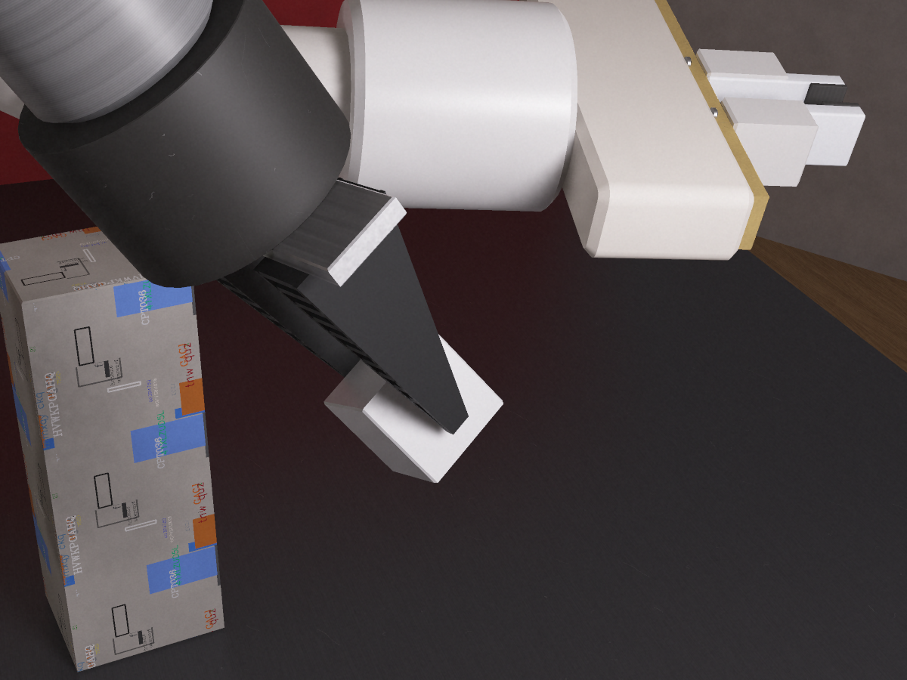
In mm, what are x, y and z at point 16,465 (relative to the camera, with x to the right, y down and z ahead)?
(-256, 73, 841)

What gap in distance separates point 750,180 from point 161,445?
0.308m

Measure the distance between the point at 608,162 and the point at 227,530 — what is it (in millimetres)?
402

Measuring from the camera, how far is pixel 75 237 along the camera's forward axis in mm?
648

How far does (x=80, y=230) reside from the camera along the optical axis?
655mm

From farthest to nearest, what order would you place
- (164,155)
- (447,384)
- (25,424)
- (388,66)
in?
1. (25,424)
2. (388,66)
3. (447,384)
4. (164,155)

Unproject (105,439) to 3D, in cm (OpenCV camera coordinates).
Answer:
(-15.3, 4.4, 63.4)

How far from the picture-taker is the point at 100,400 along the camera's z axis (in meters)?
0.625

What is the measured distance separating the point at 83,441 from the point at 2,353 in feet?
1.189

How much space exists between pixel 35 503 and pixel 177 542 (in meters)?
0.073

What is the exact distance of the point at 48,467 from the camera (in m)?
0.627

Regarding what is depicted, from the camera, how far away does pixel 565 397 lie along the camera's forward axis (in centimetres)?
91.3

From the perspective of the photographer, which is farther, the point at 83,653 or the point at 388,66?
the point at 83,653

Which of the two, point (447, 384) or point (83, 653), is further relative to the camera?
point (83, 653)

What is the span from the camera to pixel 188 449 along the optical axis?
0.656 meters

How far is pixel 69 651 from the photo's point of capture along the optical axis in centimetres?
69.2

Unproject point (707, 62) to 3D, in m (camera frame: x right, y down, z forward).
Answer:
(0.092, -0.100, 0.520)

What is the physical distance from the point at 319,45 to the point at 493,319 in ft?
1.802

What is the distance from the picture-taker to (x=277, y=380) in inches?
36.65

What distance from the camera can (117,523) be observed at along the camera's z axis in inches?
25.79

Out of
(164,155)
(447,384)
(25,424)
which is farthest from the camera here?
(25,424)

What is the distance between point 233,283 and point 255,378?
0.551 meters
